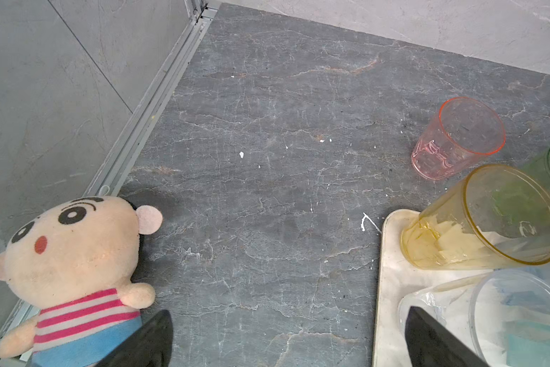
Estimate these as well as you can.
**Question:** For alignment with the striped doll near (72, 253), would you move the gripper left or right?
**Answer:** left

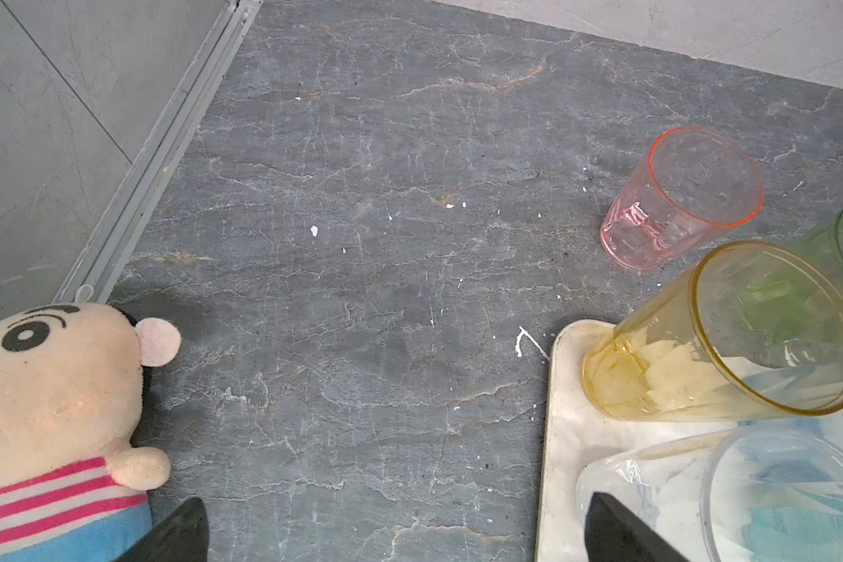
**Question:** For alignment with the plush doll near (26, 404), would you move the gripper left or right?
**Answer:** left

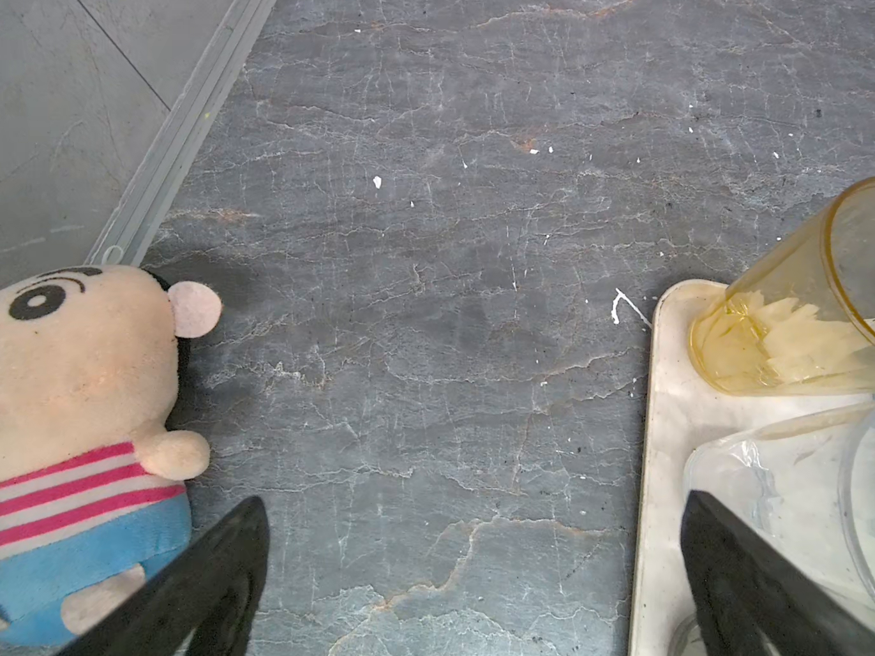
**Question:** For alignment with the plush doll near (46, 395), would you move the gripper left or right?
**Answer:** left

